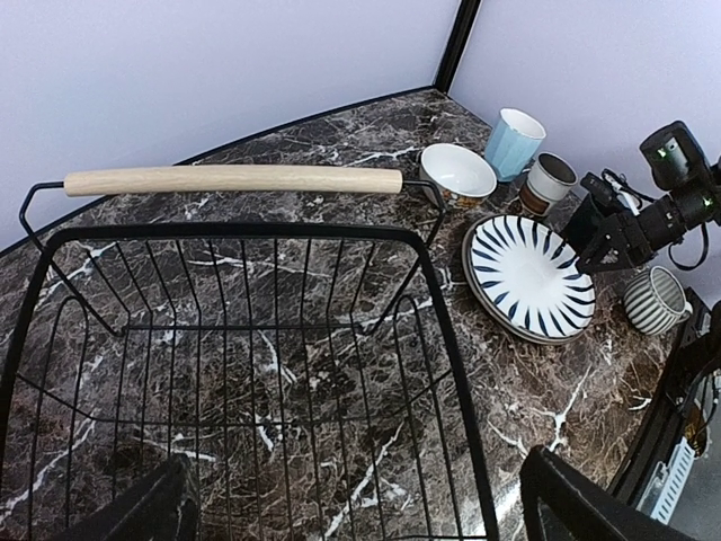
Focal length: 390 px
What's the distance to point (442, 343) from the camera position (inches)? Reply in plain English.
Relative to the camera, point (442, 343) sits at a depth of 16.7 inches.
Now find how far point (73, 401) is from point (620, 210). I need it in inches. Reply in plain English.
A string stretched from point (620, 210) to point (73, 401) would measure 26.6 inches.
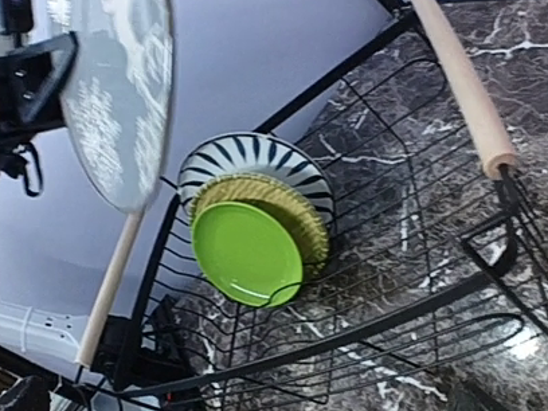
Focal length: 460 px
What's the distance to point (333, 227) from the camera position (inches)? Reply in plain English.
Relative to the camera, point (333, 227) sits at a depth of 23.0 inches.
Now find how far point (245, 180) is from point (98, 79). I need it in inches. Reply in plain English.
A string stretched from point (98, 79) to point (245, 180) would measure 10.3 inches.
